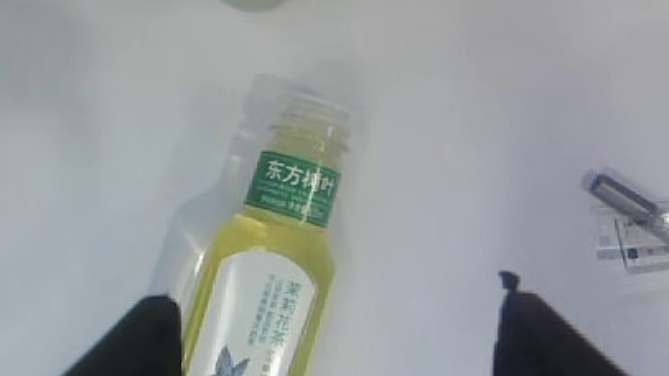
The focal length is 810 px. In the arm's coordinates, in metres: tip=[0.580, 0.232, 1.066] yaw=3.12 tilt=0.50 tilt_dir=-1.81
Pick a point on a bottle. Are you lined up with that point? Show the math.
Bottle: pixel (264, 286)
Going straight down, the gripper lands at: (271, 274)
Error right in the picture ~ -0.004 m
Error up in the picture ~ -0.005 m
Picture right, in the arm's axes = (cos(yaw), sin(yaw)) = (cos(3.12), sin(3.12)) = (-1.000, 0.022)
Picture up, in the arm's axes = (-sin(yaw), cos(yaw)) = (-0.022, -1.000)
Move = error right * picture right + error up * picture up = -0.004 * (-1.000, 0.022) + (-0.005) * (-0.022, -1.000) = (0.004, 0.005) m
New position = tip + move = (0.580, 0.232) + (0.004, 0.005) = (0.584, 0.237) m
Distance to move = sqrt(0.004**2 + 0.005**2) = 0.006 m
Lined up (within 0.02 m)? 0.006 < 0.02, so yes
